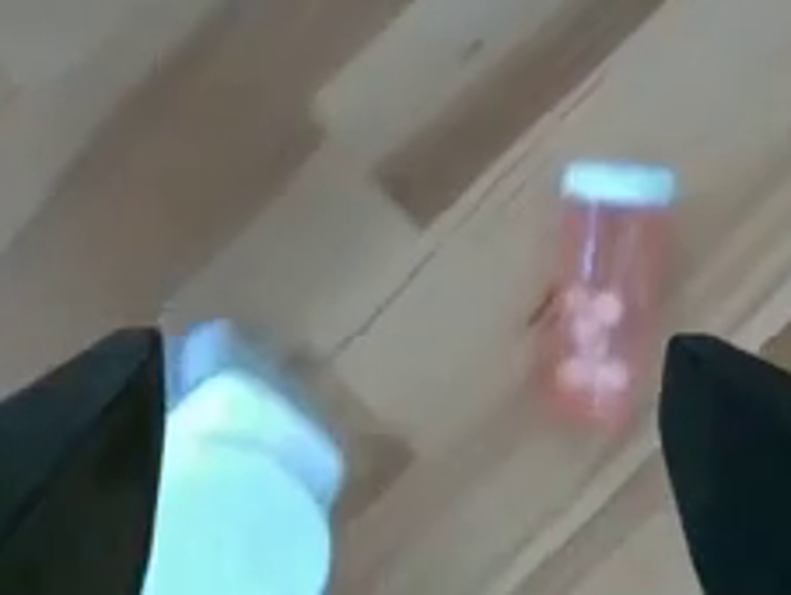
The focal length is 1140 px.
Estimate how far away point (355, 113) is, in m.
0.280
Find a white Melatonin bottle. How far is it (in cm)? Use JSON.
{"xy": [232, 516], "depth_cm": 19.9}
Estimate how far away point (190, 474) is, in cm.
19.8
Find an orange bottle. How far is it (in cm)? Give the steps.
Position in the image: (596, 285)
Edge pixels: (554, 286), (654, 299)
Span in pixels = sqrt((654 - 554)**2 + (299 - 286)**2) = 101 px
Actual span ~ 2.7 cm
Distance from the camera = focal length * actual span / span in pixels = 1140 * 2.7 / 101 = 30.5 cm
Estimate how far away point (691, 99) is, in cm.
29.2
